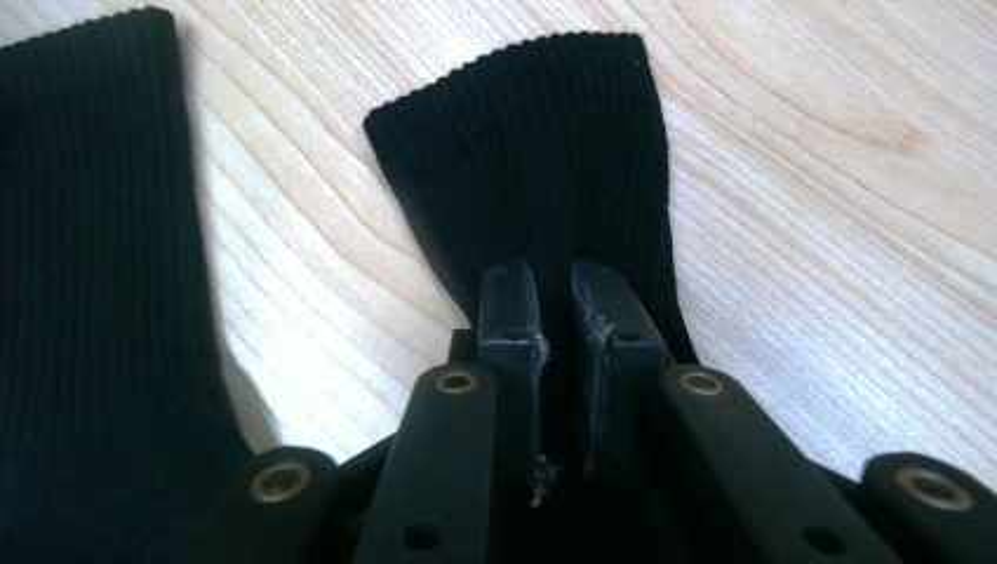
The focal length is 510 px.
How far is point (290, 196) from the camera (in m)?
0.124
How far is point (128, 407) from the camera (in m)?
0.092
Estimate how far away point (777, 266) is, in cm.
11.6
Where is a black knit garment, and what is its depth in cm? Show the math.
Position in the image: (520, 149)
Opposite edges: (447, 286), (667, 178)
Apparent size = sqrt((667 - 447)^2 + (286 - 178)^2) = 245 px
True size: about 5.0 cm
Distance = focal length * true size / apparent size = 510 * 5.0 / 245 = 10.4 cm
